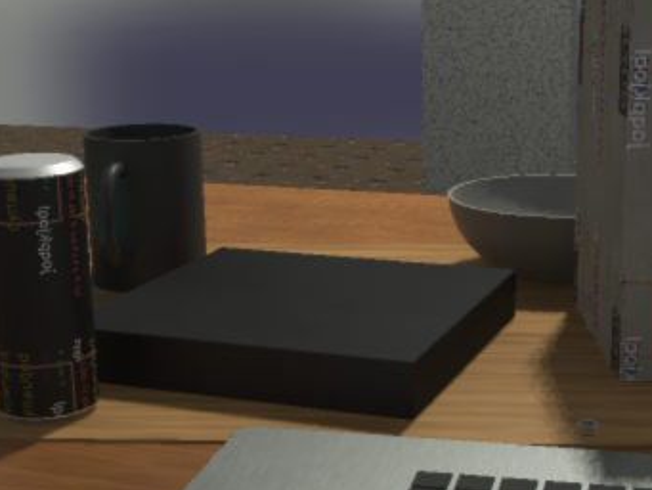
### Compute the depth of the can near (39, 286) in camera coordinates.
67.7 cm.

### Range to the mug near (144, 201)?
93.0 cm.

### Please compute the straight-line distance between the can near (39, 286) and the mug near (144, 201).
25.8 cm.

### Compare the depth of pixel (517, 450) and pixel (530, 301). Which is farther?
Pixel (530, 301).

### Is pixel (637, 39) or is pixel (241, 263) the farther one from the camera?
Pixel (241, 263).

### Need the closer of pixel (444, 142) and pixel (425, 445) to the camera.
Pixel (425, 445).

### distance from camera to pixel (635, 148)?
70.5 cm.

